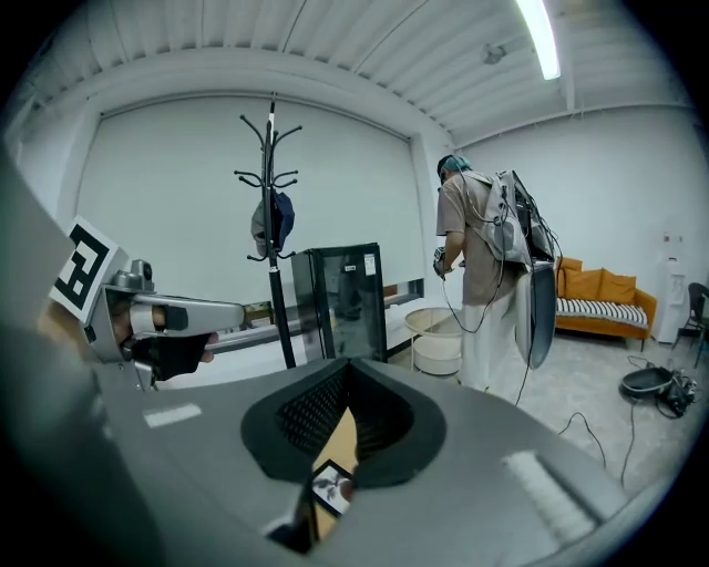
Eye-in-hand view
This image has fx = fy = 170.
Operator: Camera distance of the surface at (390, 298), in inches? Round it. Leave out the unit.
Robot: 82
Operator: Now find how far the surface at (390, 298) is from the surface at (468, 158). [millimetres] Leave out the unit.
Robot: 2665
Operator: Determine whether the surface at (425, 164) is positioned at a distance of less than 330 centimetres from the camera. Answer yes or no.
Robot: Yes.
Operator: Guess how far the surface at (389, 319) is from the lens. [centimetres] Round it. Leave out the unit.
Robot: 163
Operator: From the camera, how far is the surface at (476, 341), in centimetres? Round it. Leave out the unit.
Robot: 73
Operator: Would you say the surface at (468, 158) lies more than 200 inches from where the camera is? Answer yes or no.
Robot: No.
